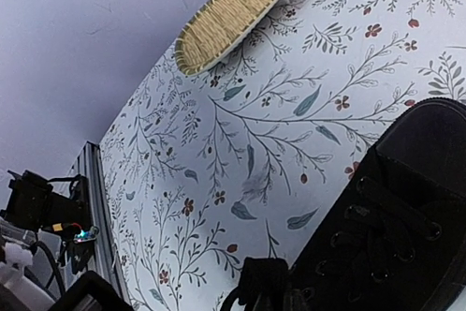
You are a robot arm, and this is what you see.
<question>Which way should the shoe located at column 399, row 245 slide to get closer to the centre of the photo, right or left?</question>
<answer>left</answer>
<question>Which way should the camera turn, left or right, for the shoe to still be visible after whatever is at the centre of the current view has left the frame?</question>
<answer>right</answer>
